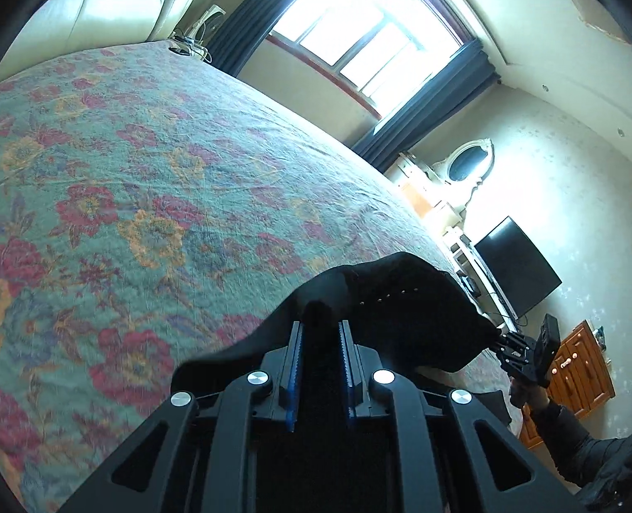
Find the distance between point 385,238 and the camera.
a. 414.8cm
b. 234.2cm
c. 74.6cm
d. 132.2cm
c.
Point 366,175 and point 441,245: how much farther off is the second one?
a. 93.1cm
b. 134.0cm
a.
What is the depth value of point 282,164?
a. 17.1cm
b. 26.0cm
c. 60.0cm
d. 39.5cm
c.
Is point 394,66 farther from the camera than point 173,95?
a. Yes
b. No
a.
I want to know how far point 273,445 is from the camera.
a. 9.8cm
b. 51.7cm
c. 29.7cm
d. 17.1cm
d.
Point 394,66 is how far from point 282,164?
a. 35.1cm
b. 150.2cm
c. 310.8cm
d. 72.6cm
c.
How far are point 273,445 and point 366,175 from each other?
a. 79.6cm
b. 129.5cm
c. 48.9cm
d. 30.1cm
b.
